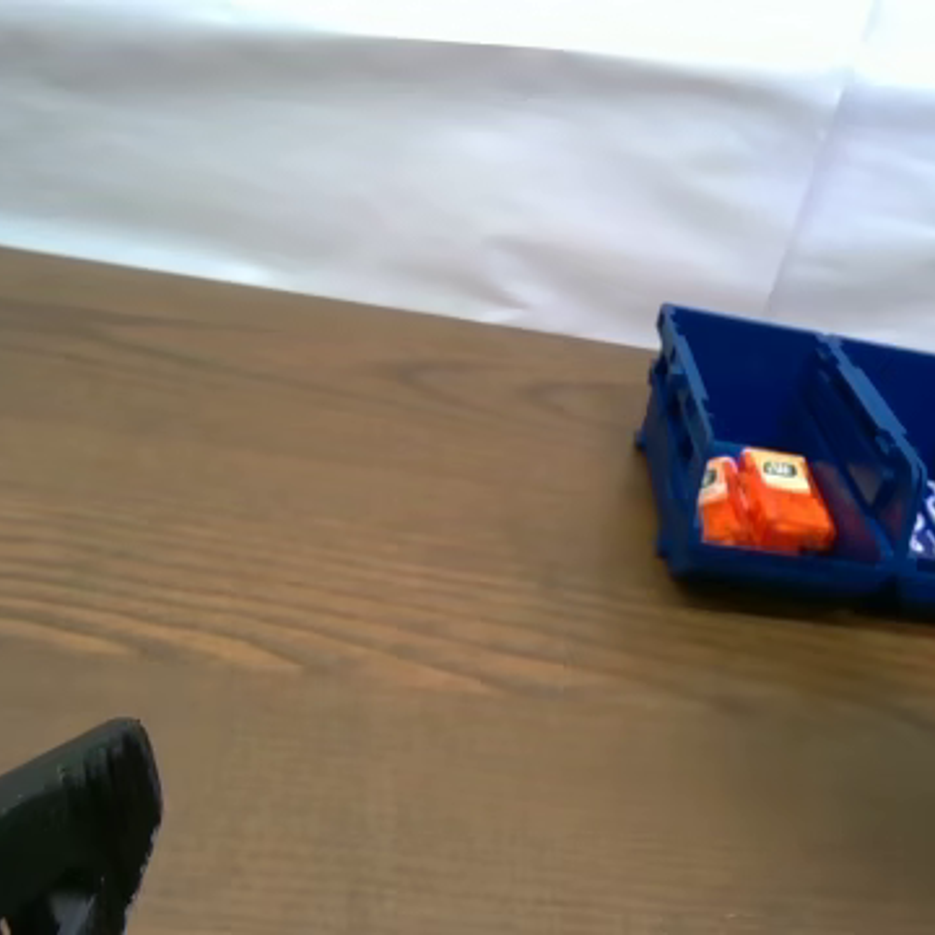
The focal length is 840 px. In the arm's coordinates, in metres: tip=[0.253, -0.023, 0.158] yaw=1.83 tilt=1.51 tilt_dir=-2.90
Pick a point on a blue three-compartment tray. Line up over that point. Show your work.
Blue three-compartment tray: at (819, 406)
Spot straight below the gripper: below the image
Offset right in the image ≈ 0.150 m
Offset up in the image ≈ 0.360 m
Image right, in the arm's axes = (cos(yaw), sin(yaw)) = (cos(1.83), sin(1.83)) = (-0.256, 0.967)
Image up, in the arm's axes = (-sin(yaw), cos(yaw)) = (-0.967, -0.256)
Move = offset right · image right + offset up · image up = 0.150 · (-0.256, 0.967) + 0.360 · (-0.967, -0.256) = (-0.387, 0.053) m
New position = tip + move = (0.253, -0.023) + (-0.387, 0.053) = (-0.134, 0.030) m
Distance to move = √((-0.387)² + 0.053²) = 0.391 m
Lined up before the move (within 0.02 m)? 0.391 ≥ 0.02, so no
